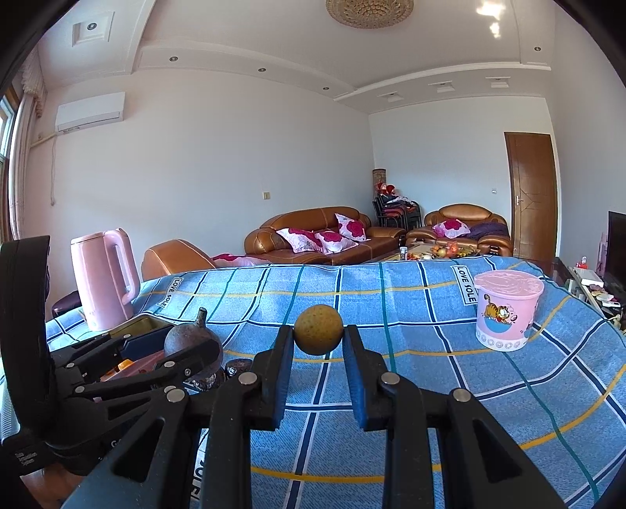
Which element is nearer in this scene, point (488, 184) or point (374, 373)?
point (374, 373)

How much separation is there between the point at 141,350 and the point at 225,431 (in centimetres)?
14.8

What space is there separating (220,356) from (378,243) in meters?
2.952

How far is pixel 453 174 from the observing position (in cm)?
332.7

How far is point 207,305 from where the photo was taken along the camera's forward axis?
1.453ft

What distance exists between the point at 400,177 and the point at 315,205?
1859 mm

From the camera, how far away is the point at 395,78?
8.671 ft

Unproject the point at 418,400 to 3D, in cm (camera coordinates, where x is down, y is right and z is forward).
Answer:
(4.1, 3.2, 6.2)

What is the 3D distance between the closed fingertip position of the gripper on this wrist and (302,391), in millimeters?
136

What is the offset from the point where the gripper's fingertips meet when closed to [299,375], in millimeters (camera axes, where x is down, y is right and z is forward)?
(84, -20, 128)

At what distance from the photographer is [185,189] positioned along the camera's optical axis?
211.6 centimetres

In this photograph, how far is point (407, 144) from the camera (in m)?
3.734

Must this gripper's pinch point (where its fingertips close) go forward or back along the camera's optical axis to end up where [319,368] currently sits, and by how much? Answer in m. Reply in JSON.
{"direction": "forward", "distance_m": 0.136}

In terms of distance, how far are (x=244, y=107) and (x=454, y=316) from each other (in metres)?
3.143

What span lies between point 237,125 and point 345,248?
6.468 ft

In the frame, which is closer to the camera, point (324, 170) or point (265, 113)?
point (265, 113)

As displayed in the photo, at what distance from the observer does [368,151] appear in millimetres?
4137

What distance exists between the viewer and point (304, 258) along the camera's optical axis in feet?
7.136

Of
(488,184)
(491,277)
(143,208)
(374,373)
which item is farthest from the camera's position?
(488,184)

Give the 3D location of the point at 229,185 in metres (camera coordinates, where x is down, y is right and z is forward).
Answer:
(-0.949, -0.969, 2.466)

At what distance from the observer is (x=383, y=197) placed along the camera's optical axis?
383.1 centimetres

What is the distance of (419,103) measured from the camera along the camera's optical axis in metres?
3.308

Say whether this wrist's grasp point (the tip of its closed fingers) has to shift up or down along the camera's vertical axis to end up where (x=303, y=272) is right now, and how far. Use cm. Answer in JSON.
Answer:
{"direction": "up", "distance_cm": 3.2}

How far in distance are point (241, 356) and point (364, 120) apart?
4897 mm

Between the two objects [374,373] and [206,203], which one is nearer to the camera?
[374,373]

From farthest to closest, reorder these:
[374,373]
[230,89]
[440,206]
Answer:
[440,206] → [230,89] → [374,373]

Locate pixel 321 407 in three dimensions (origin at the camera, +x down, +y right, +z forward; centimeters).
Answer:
(13.2, 0.5, 20.3)
